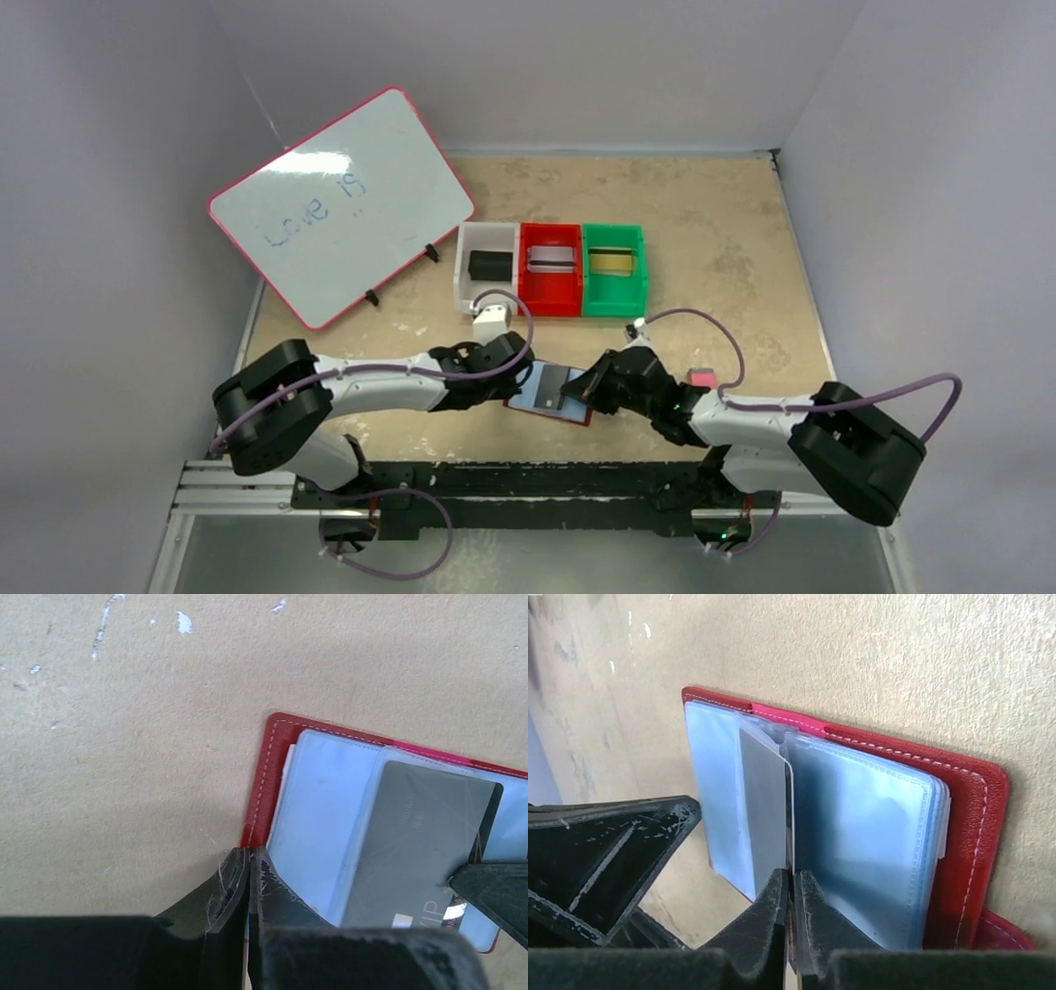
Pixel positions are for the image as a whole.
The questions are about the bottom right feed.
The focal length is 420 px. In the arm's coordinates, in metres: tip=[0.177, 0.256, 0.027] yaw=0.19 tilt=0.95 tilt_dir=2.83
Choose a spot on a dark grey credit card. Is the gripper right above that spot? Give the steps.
Dark grey credit card: at (766, 797)
Going straight down, the gripper lands at: (832, 858)
Error right in the picture ≈ -0.021 m
Error up in the picture ≈ 0.022 m
Picture right, in the arm's axes = (cos(yaw), sin(yaw)) = (cos(0.19), sin(0.19)) = (0.982, 0.189)
Picture up, in the arm's axes = (-sin(yaw), cos(yaw)) = (-0.189, 0.982)
Move = error right × picture right + error up × picture up = -0.021 × (0.982, 0.189) + 0.022 × (-0.189, 0.982) = (-0.025, 0.018) m
Target = tip + move = (0.177, 0.256) + (-0.025, 0.018) = (0.152, 0.274) m
Length of the move = √((-0.025)² + 0.018²) = 0.031 m
Lined up (within 0.02 m)? 0.031 ≥ 0.02, so no
